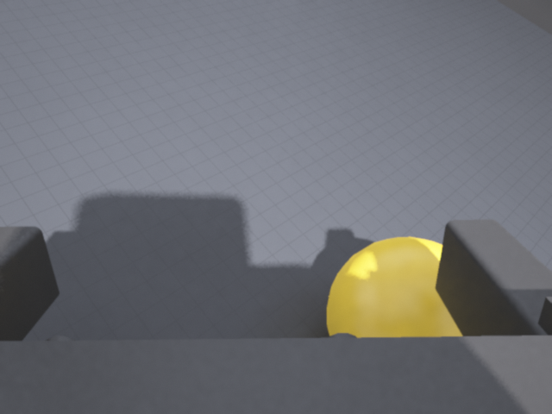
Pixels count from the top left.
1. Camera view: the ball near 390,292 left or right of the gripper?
right
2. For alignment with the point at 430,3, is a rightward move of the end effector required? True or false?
true
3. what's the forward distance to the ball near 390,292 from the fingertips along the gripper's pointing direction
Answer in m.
about 0.01 metres
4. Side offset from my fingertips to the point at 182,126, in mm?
42 millimetres to the left
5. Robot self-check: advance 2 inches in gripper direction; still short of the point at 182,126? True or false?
true
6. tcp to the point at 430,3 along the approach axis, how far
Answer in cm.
about 35 centimetres
